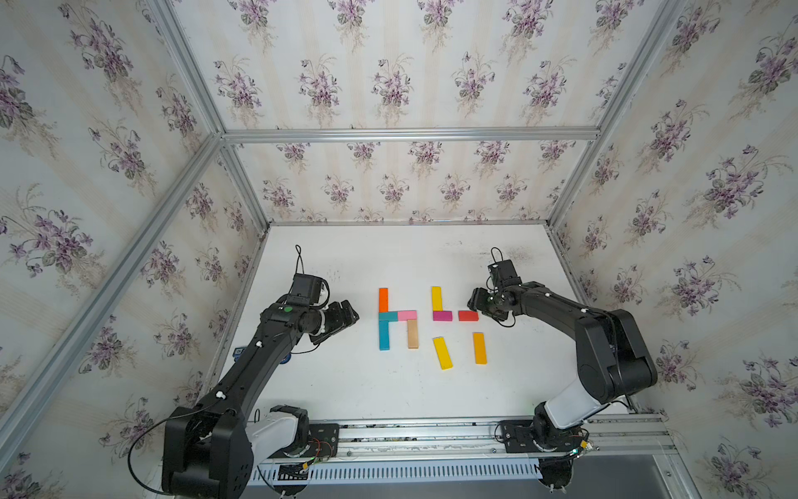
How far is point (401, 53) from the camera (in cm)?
82.4
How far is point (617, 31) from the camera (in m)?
0.78
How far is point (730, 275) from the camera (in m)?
0.63
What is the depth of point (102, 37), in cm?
59.0
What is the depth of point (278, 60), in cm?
82.1
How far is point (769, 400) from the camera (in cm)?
56.3
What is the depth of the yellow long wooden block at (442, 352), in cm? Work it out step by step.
Actual size ≈ 9.5 cm
Endpoints: (437, 336), (447, 369)
Size in the image = √((447 - 437)² + (369 - 336)²) = 34 px
Focal length ≈ 300 px
Distance from the camera = focal length × actual size / size in the image = 300 × 9.5 / 34 = 83.8 cm
